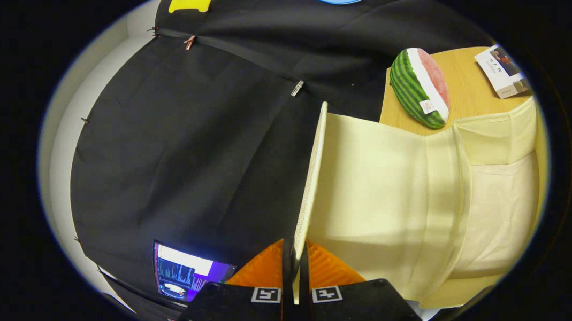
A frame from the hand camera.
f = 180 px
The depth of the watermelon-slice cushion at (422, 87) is 0.261 meters.
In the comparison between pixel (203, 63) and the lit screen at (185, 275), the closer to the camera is the lit screen at (185, 275).
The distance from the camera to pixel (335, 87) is 0.776 meters.
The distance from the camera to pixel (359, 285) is 0.058 meters.
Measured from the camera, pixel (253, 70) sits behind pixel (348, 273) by 0.682 meters.
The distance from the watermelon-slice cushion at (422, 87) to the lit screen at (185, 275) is 0.945 meters.
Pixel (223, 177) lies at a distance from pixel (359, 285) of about 0.684 meters.
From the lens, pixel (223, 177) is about 0.679 meters away.
